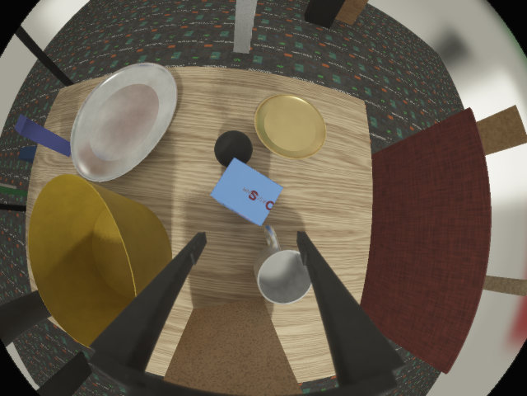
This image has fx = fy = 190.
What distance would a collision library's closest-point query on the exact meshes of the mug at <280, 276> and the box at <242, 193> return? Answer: 1.5cm
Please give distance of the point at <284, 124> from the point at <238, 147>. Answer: 11.8cm
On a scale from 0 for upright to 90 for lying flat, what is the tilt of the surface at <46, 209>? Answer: 5°
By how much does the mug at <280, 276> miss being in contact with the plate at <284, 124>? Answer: 11.1cm
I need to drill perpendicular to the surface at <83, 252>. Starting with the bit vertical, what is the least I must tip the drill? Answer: 84°
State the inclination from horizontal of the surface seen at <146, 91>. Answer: 0°
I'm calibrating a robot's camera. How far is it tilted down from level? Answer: 80°
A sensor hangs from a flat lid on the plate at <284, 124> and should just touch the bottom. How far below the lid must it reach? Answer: 0.9cm
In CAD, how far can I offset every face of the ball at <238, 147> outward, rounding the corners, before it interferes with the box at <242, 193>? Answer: 1.0cm
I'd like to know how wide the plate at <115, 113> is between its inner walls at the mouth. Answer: 25.5cm
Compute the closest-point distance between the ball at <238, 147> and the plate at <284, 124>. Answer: 2.3cm
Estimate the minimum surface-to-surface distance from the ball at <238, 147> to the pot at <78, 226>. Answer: 12.7cm
